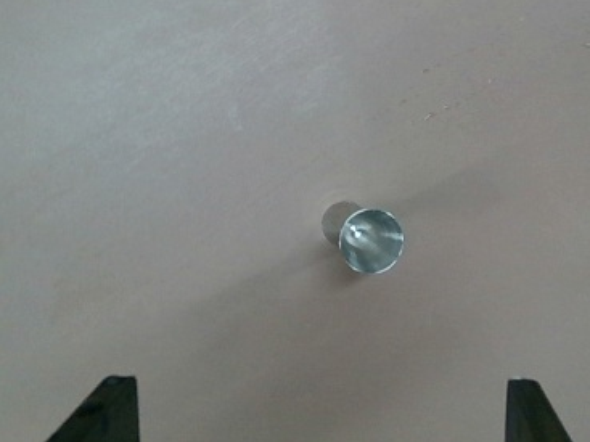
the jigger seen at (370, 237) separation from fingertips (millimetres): 291
